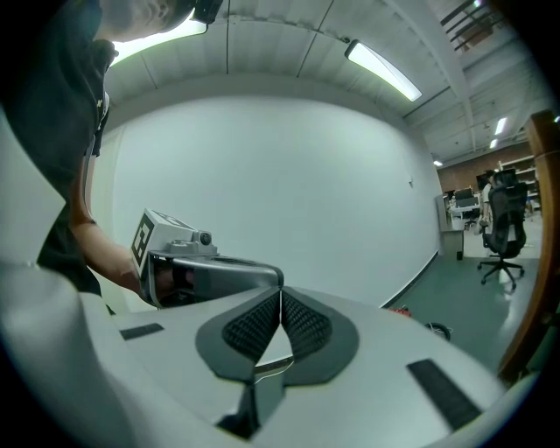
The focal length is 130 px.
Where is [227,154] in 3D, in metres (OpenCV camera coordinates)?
(-0.348, -0.447, 0.775)

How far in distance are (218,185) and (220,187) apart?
2.5cm

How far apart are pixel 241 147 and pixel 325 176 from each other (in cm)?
63.0

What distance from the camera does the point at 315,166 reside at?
91.8 centimetres

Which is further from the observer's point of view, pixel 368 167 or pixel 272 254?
pixel 368 167

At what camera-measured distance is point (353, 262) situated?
3.027 ft

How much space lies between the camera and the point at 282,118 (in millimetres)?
891

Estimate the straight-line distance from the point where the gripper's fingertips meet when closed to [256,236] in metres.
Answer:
0.690

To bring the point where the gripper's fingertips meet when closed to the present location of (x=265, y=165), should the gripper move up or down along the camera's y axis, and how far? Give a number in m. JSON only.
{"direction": "up", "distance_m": 0.429}

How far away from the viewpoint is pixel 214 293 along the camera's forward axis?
9.4 cm

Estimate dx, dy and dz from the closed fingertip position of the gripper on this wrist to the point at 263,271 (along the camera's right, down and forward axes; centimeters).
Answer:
(-0.6, -1.3, -0.5)

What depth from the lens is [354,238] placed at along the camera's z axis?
3.093 feet

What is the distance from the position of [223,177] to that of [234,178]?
0.067m

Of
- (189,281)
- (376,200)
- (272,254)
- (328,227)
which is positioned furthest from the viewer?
(376,200)

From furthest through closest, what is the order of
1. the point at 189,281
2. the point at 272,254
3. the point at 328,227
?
1. the point at 328,227
2. the point at 272,254
3. the point at 189,281

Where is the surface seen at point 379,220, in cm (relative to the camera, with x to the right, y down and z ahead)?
(90.1, -2.1, 103.1)

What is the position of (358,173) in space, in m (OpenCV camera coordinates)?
(0.686, -0.428, 1.018)

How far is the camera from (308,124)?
0.944 meters

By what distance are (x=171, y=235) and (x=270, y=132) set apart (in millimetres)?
1001

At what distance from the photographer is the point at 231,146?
78.5 cm

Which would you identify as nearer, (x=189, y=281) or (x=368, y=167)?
(x=189, y=281)

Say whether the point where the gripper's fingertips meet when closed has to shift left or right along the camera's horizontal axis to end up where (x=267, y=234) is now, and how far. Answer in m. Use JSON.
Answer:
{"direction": "left", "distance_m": 0.071}

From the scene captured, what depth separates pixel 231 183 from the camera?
30.35 inches

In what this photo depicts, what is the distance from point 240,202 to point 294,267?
531 mm

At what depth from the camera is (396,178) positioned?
3.858 feet

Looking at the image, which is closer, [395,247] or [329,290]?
[329,290]

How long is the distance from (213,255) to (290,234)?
680 mm
